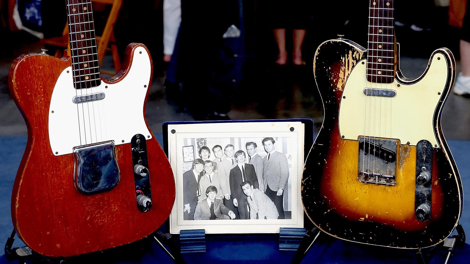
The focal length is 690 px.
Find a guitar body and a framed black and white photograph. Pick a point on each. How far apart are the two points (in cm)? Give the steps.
Guitar body: at (54, 169), depth ≈ 125.3 cm
Framed black and white photograph: at (237, 176), depth ≈ 143.5 cm
Offset in the image plane ≈ 33.5 cm
Depth offset = 143.5 − 125.3 = 18.2 cm
Total distance = √(offset in the image plane² + depth offset²) = √(33.5² + 18.2²) = 38.1 cm
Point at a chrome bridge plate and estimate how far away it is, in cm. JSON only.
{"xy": [96, 168], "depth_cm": 128.1}
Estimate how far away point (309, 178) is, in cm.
135.5
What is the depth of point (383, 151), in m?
1.30
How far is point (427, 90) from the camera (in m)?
1.25
